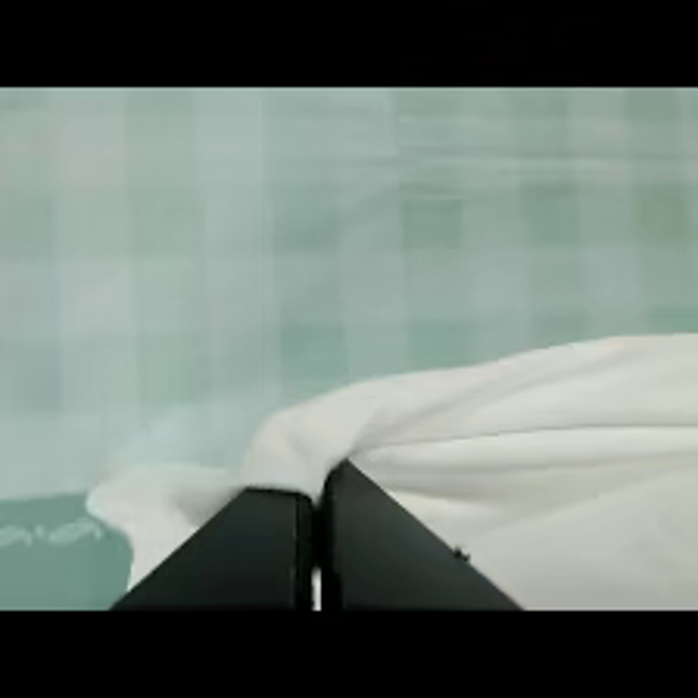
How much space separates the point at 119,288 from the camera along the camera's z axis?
40.7 centimetres

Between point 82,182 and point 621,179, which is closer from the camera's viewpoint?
point 82,182

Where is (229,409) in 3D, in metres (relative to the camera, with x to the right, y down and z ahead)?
(-0.053, 0.027, 0.414)

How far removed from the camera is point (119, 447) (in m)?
0.40

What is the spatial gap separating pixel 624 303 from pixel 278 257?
222 millimetres

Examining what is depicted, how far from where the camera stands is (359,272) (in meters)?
0.44

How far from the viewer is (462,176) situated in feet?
1.50

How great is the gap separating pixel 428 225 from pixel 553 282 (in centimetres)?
8.7

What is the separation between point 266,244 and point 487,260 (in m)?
0.14

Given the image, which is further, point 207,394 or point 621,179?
point 621,179

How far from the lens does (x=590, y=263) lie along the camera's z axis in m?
0.47

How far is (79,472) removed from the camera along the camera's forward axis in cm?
39.3

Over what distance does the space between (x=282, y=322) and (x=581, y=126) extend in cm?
23.2

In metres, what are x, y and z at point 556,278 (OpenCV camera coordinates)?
(0.143, -0.051, 0.464)

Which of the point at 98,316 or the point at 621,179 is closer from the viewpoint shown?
the point at 98,316

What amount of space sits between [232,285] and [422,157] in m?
0.14

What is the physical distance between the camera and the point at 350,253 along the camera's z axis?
0.44m

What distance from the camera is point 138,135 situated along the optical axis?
0.42 metres

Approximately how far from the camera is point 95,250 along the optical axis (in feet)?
1.33

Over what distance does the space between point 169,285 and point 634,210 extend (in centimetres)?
29.6

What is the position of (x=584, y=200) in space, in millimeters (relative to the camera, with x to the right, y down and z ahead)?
(164, -101, 472)
